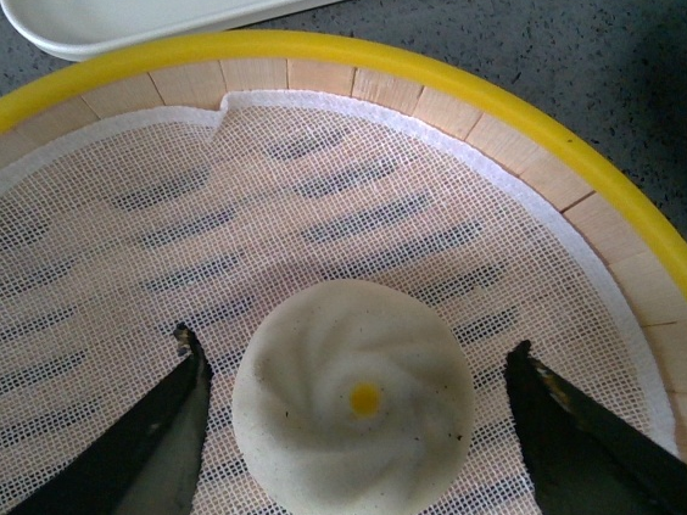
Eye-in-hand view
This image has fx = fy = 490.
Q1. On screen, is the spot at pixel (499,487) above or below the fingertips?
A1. below

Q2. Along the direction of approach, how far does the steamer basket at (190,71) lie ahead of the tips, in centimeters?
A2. 5.2

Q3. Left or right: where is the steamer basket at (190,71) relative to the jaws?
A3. left

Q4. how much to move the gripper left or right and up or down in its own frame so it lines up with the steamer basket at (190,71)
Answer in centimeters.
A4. left by 3.9 and up by 5.1

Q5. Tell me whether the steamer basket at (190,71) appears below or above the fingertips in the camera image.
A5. above

